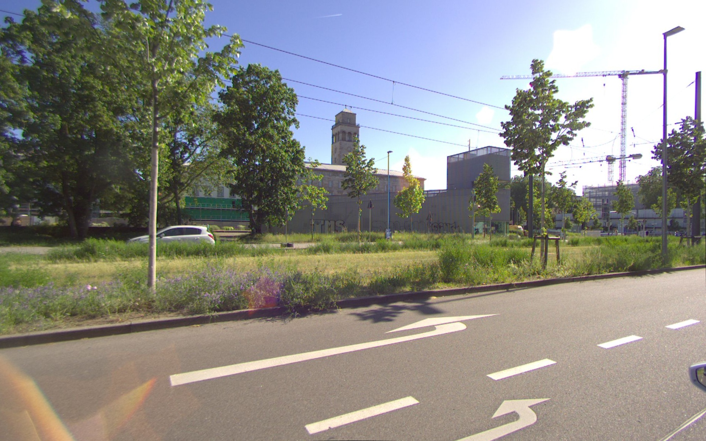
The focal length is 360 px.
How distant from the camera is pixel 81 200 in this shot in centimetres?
2709

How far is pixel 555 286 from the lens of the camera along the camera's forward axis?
824cm

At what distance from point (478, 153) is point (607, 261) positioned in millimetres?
46383

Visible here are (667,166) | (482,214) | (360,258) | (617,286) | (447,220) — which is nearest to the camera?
(617,286)

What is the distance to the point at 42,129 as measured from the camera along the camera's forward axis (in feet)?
90.7

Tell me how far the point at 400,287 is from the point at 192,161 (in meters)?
45.3

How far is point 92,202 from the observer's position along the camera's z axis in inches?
1072

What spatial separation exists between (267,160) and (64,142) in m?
16.1

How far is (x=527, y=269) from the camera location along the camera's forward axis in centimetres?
973

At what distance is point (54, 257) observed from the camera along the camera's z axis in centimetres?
1132

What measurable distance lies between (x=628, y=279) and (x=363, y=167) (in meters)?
13.8

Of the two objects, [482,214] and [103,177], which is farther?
[482,214]

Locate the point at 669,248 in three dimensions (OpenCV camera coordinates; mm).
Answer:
(12799, 1009, 14758)

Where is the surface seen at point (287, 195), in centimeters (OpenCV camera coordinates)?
(-640, -252, 3386)

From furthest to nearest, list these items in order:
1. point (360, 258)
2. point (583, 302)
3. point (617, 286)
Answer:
point (360, 258) → point (617, 286) → point (583, 302)

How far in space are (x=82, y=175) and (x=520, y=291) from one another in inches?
1244

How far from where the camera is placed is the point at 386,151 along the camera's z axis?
121 feet

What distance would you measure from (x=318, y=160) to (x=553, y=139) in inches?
1015

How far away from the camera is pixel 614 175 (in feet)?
119

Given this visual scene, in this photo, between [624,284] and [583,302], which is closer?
[583,302]

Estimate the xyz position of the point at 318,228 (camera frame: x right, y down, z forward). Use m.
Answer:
(-4.34, 0.61, 42.72)

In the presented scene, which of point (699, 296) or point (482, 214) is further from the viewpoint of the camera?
point (482, 214)

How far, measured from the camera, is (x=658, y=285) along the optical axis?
8693mm
